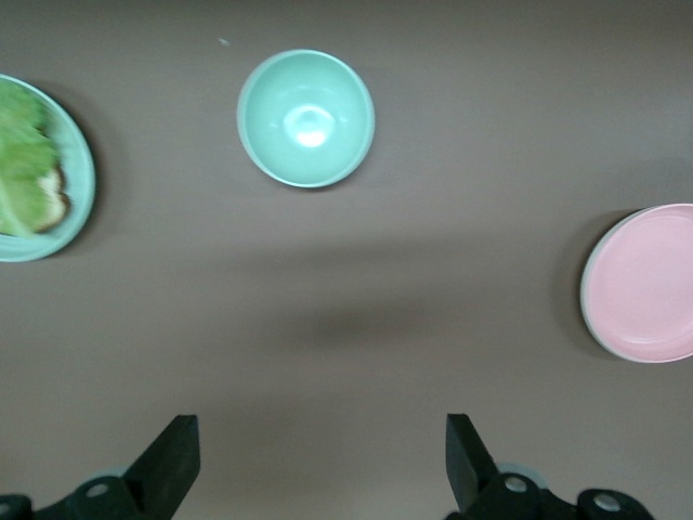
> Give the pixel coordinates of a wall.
I don't see the wall anywhere in the frame.
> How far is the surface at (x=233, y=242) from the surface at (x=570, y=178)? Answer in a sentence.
The distance of the surface at (x=233, y=242) from the surface at (x=570, y=178) is about 40.7 centimetres.
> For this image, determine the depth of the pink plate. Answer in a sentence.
Seen from the camera, the pink plate lies at a depth of 51.5 centimetres.
